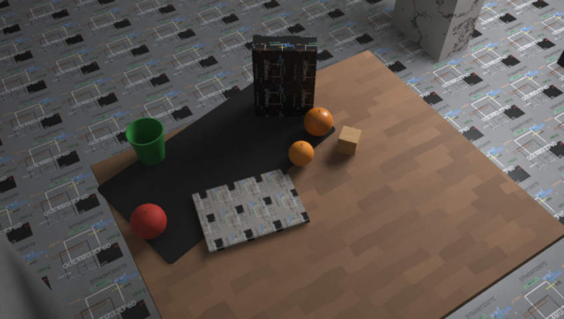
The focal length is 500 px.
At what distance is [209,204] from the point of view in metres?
1.127

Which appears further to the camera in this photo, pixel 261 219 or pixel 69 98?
pixel 69 98

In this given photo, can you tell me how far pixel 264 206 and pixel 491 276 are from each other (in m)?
0.502

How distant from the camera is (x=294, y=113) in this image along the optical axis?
130.1cm

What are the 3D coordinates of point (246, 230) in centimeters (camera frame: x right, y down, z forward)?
(-7.8, 15.4, 108.5)

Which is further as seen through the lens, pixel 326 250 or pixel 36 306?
pixel 36 306

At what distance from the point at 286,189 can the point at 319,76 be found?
416 mm

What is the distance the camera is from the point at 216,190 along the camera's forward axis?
1151 mm

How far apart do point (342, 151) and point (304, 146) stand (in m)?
0.114

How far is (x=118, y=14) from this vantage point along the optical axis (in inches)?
106.63

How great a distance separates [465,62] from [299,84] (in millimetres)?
1548

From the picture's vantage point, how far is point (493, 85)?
2364mm

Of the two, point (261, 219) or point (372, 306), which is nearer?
point (372, 306)

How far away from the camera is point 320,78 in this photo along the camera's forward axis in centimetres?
141.0

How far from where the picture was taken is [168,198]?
114.9cm

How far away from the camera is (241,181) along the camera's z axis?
1.168m

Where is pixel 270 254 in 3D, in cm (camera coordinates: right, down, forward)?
(-2.5, 20.2, 106.3)

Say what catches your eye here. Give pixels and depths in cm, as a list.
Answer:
- cup (147, 135): 121.6 cm
- block (348, 140): 120.1 cm
- book (249, 209): 111.8 cm
- box (284, 74): 119.7 cm
